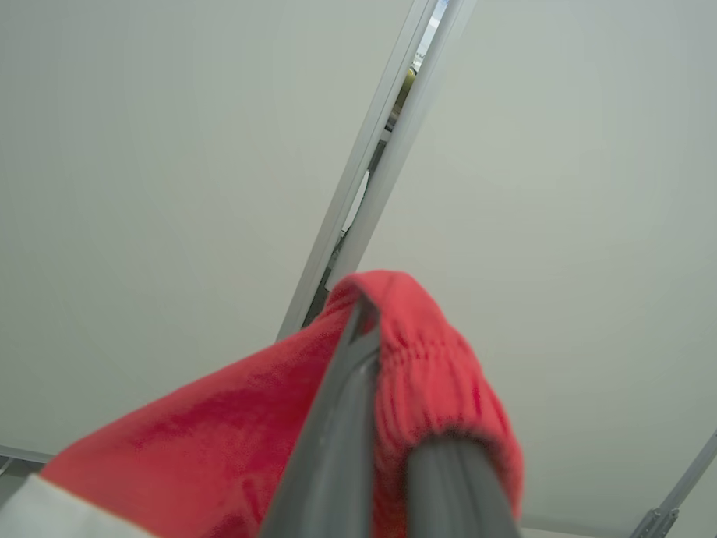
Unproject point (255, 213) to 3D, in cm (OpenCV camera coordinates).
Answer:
(-15.0, -8.2, 57.1)

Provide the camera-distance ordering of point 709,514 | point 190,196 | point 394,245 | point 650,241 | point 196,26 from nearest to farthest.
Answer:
1. point 196,26
2. point 190,196
3. point 394,245
4. point 650,241
5. point 709,514

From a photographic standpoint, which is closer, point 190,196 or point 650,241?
point 190,196

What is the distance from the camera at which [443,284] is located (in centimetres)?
65.7

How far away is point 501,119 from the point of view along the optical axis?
0.572 m

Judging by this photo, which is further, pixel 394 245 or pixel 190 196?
pixel 394 245

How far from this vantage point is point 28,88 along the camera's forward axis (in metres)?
0.477

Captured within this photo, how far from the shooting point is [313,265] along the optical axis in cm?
61.4

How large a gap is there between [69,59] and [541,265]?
757 mm

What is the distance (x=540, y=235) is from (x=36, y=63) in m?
0.760

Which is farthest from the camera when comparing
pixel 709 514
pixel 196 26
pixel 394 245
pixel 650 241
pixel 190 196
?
pixel 709 514

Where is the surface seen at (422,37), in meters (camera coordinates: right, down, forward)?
(0.088, -0.320, 0.511)

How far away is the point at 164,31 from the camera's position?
47.9cm

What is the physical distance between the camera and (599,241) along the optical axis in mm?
676

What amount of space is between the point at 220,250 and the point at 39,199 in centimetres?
23.2

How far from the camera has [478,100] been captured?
21.84 inches

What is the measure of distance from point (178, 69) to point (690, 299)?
3.449 feet

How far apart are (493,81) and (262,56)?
1.083 ft

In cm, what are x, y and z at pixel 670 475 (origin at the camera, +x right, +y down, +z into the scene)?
(88.8, 59.2, 97.8)

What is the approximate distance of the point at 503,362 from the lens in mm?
735

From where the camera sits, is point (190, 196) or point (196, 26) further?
point (190, 196)

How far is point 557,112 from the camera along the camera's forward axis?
57.9 cm

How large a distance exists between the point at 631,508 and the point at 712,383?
433 mm
